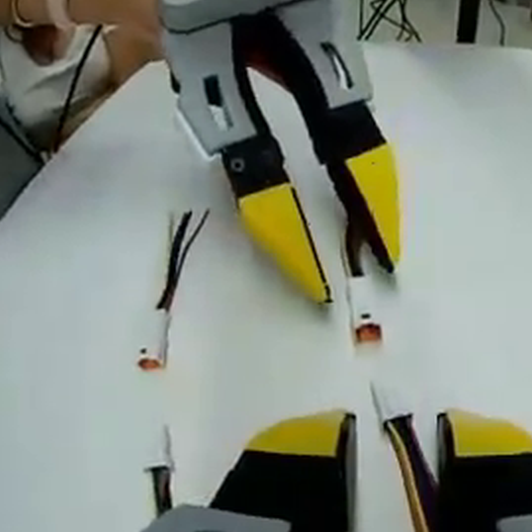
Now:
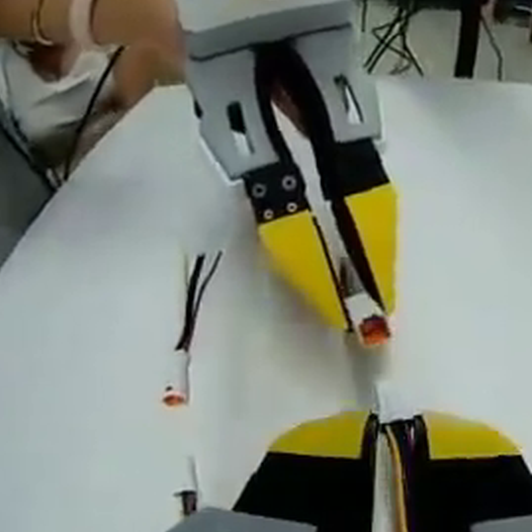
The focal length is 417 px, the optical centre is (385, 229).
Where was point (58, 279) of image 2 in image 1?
[40, 249]
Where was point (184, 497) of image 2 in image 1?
[156, 473]
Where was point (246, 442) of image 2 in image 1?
[225, 410]
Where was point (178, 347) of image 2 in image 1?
[159, 306]
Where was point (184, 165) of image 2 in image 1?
[174, 132]
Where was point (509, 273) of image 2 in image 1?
[516, 228]
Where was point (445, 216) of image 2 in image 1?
[447, 172]
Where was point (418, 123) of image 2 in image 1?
[417, 85]
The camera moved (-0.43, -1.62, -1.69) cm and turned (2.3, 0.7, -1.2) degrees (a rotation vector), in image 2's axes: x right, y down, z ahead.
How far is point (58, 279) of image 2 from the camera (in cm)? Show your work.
Match in image 1: (40, 249)
Lens distortion: too large to triangulate
Depth by eye ≈ 19.8 cm
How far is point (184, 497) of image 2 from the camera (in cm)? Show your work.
Match in image 1: (156, 473)
Lens distortion: too large to triangulate
Depth by eye ≈ 11.8 cm
